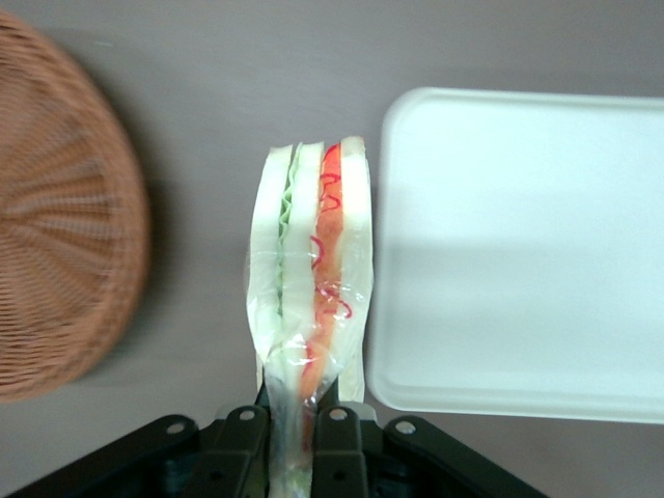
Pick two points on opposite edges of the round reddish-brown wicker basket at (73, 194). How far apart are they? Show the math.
Physical size ≈ 22.5 cm
Edges: (74, 63), (74, 378)
Size in the image = 378 - 63 = 315 px
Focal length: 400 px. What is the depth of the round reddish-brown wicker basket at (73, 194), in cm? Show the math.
Depth = focal length * physical size / size in the image = 400 * 22.5 / 315 = 28.6 cm
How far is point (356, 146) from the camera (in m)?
0.179
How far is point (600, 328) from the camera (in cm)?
34.2
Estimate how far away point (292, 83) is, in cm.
31.0
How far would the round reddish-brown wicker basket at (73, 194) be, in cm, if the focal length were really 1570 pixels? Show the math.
Depth = focal length * physical size / size in the image = 1570 * 22.5 / 315 = 112.1 cm
